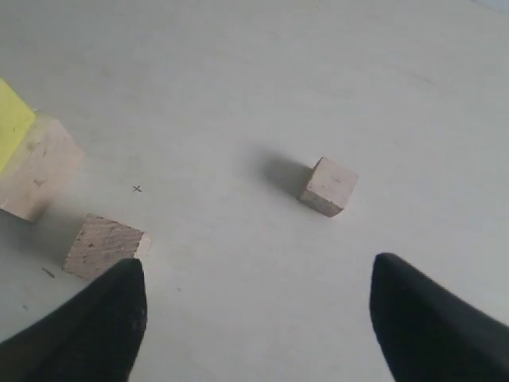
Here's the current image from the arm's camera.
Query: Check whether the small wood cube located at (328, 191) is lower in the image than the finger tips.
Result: no
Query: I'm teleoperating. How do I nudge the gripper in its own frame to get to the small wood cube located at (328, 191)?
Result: 7.1 cm right, 6.8 cm down and 23.6 cm forward
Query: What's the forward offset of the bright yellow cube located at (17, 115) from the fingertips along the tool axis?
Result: around 18.6 cm
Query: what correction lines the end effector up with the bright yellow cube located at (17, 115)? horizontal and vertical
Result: 17.1 cm left and 1.4 cm up
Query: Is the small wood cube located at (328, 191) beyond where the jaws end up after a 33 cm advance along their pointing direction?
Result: no
